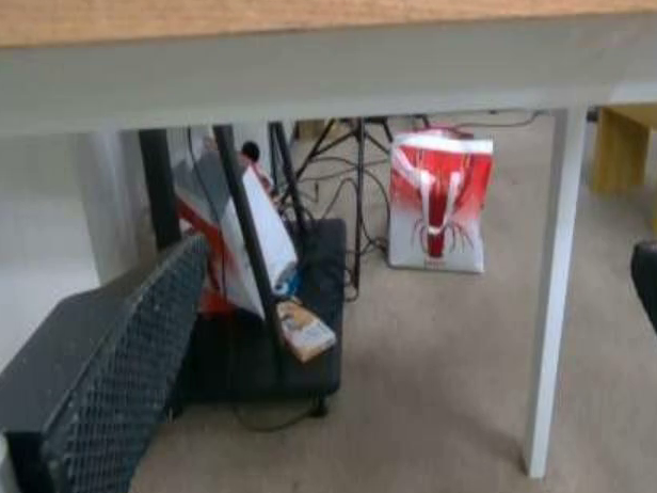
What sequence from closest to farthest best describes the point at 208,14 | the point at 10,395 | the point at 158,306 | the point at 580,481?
the point at 10,395 → the point at 158,306 → the point at 208,14 → the point at 580,481

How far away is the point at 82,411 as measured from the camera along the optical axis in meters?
0.072

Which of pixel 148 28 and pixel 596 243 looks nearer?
pixel 148 28

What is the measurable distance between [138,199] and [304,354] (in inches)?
17.21

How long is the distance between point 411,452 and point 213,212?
0.543 m

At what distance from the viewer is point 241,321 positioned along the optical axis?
1.280 meters

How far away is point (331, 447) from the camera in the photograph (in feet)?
3.499

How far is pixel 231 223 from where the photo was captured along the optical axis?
1.106 m

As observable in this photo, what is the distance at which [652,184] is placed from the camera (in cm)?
193.3

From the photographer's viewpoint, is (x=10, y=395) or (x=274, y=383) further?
(x=274, y=383)

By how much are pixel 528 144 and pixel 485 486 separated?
1741mm

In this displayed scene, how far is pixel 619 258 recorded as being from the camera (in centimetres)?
153.0

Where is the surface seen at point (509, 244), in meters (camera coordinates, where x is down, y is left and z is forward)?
(-0.003, -0.596, 1.655)

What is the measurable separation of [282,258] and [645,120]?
1273 millimetres

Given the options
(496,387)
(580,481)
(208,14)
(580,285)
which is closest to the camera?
(208,14)

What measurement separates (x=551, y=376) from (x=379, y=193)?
1193 millimetres

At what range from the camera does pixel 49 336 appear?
3.32 inches

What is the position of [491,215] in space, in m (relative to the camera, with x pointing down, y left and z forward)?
(-0.086, -0.597, 1.846)

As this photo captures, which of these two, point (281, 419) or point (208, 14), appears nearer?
point (208, 14)

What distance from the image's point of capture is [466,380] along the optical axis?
1.178 metres

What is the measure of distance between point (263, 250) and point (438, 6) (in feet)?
3.451

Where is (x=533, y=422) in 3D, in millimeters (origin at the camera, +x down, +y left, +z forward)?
(238, -371, 908)

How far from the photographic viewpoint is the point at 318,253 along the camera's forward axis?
151.9cm
